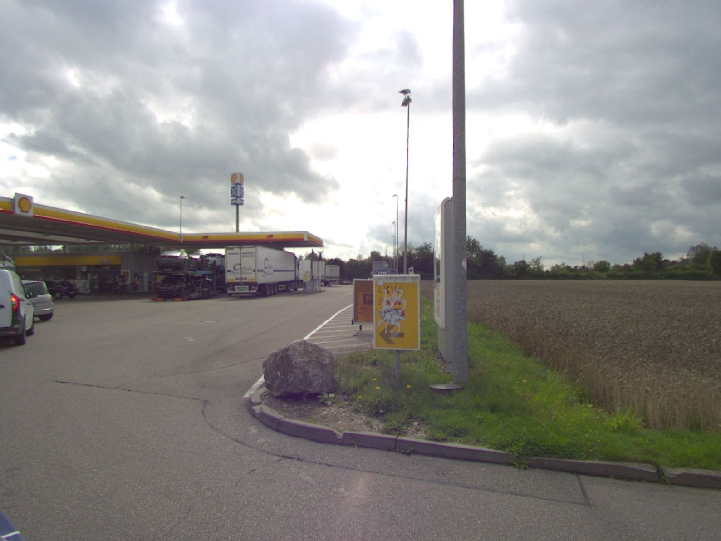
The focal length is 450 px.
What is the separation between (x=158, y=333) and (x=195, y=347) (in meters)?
3.27

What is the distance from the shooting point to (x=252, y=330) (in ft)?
43.3

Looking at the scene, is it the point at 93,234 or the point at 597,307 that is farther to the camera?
the point at 93,234

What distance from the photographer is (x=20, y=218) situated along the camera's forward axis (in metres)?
25.5

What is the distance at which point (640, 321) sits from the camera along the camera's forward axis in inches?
416

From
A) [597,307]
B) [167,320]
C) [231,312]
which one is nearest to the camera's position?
[597,307]

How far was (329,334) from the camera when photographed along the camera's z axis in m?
12.5

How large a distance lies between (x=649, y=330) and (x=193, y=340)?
9959 mm

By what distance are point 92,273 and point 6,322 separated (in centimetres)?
5036

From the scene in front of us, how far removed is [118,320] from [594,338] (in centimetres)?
1671

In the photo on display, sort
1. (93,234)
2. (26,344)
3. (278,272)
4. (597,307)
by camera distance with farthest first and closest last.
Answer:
(278,272), (93,234), (597,307), (26,344)

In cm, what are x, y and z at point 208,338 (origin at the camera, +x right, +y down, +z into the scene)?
(-395, 171, 1152)

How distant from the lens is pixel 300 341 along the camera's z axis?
35.6 ft

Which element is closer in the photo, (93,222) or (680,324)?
(680,324)

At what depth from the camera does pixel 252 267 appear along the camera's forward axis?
113 ft

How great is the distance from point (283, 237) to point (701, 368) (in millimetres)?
38469

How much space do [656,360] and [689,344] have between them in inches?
51.1

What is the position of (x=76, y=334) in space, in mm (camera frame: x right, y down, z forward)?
(-8390, 1826, 12871)

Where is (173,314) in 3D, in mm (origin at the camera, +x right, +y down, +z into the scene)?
(-8380, 1915, 19765)

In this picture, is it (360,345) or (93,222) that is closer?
(360,345)

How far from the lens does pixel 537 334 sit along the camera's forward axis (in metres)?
8.63

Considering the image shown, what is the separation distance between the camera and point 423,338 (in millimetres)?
6037

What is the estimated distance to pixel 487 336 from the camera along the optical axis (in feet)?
32.1
